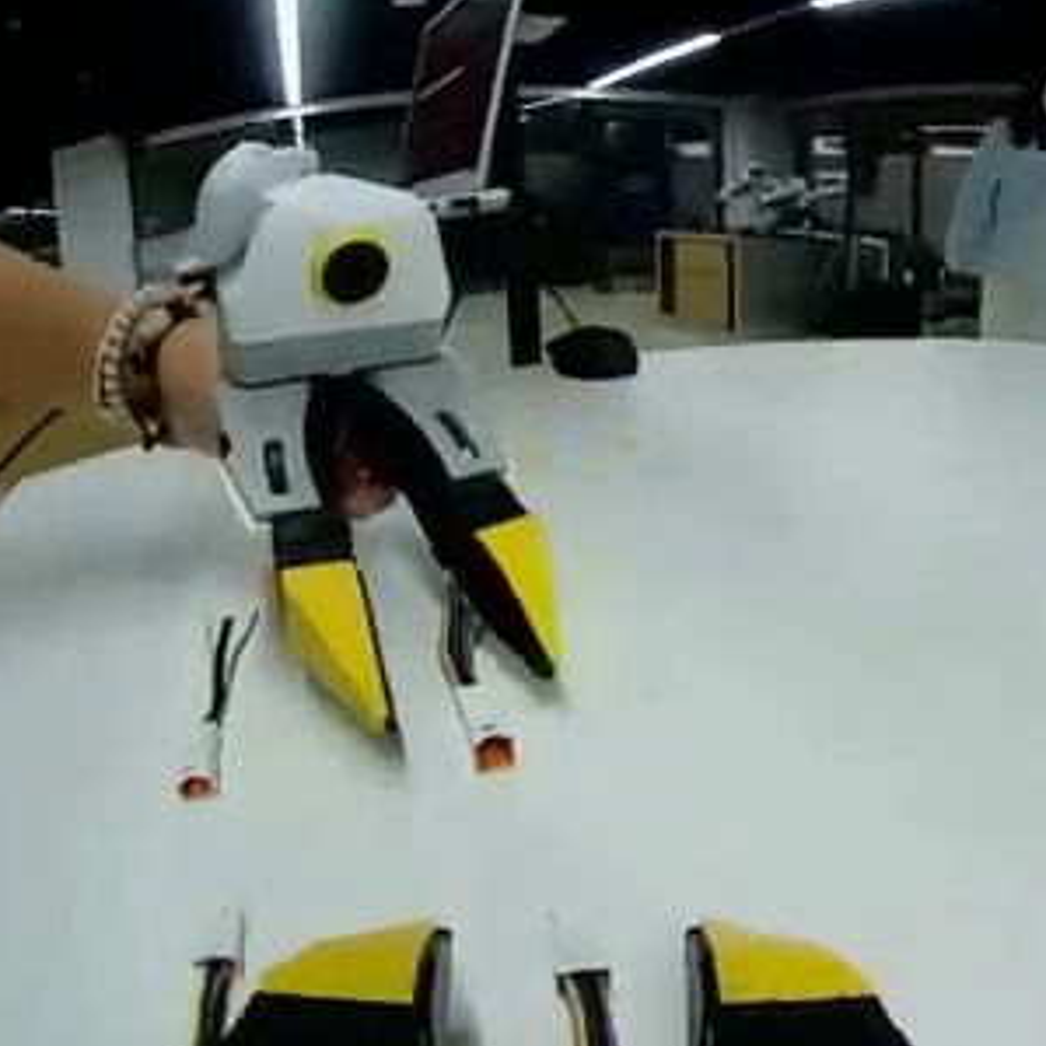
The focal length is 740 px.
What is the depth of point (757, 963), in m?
0.097
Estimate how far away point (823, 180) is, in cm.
438.9
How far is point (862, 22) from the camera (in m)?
3.846
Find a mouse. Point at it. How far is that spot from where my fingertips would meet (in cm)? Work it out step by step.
Where the fingertips would meet: pixel (612, 912), depth ≈ 12.8 cm
Mouse: pixel (589, 351), depth ≈ 56.6 cm
Ahead = object depth − fingertip depth = 56.6 − 12.8 = 43.8 cm
Right of the fingertips ≈ 1.9 cm
Down from the fingertips ≈ -26.2 cm
Straight-line distance = √(ahead² + right² + down²) = √(43.8² + 1.9² + (-26.2)²) = 51.1 cm
